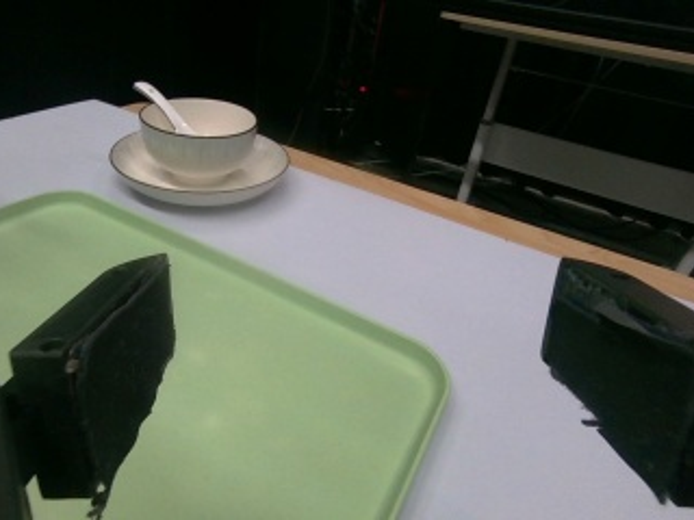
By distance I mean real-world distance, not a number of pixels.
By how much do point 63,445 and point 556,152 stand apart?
184.2 cm

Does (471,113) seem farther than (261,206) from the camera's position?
Yes

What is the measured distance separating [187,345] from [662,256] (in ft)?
6.645

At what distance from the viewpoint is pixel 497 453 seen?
0.888ft

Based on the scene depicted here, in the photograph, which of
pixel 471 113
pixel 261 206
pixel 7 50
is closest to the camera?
pixel 261 206

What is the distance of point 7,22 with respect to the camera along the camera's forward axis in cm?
94.4

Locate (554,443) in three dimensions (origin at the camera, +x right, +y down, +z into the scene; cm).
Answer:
(12.0, 10.7, 28.3)

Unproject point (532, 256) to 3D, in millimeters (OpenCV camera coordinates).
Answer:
(176, -3, 465)

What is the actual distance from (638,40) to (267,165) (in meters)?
1.214

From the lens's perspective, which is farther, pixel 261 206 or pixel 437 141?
pixel 437 141

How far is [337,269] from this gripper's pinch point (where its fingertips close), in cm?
28.3

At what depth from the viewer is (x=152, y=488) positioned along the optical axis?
21.6 cm

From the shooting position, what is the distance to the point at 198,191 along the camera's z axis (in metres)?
0.417

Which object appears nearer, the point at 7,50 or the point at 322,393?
the point at 322,393

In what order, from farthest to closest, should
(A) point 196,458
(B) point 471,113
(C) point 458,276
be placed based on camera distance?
(B) point 471,113, (C) point 458,276, (A) point 196,458

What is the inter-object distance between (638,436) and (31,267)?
380 millimetres

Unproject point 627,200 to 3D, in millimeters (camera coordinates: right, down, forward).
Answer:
(952, -203, 1673)

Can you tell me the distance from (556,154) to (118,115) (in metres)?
1.509

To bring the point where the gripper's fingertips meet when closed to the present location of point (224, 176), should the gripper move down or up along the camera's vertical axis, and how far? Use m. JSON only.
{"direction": "up", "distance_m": 0.090}

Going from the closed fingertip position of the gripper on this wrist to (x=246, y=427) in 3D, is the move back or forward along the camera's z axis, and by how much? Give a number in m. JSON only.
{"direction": "forward", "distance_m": 0.139}

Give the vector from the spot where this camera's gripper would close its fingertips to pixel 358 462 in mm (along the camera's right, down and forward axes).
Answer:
(6, 100, 135)

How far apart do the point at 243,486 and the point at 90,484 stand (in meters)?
0.174

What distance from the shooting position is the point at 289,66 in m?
1.783

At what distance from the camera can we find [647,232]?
79.28 inches

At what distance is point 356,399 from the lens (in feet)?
0.923

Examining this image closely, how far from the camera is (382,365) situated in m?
0.308

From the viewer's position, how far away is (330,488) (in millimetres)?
232
